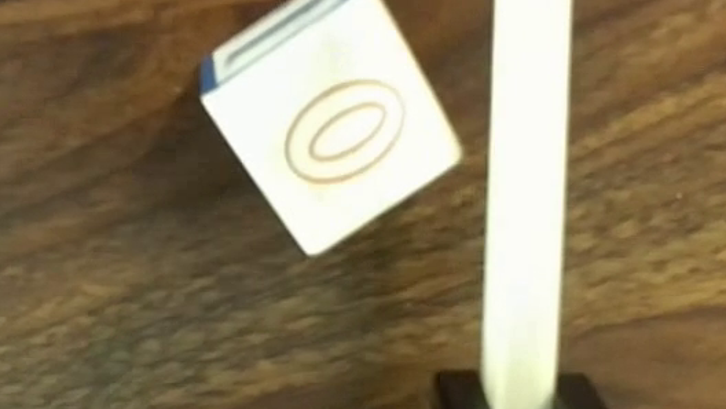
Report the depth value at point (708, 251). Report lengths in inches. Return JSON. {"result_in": 8}
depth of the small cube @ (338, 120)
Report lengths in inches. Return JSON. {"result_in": 6}
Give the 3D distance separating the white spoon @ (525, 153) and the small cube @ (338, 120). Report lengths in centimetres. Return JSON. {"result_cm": 3}
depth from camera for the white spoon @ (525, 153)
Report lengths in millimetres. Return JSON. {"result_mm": 155}
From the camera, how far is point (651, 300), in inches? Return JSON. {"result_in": 8}
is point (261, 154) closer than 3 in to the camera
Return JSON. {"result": false}
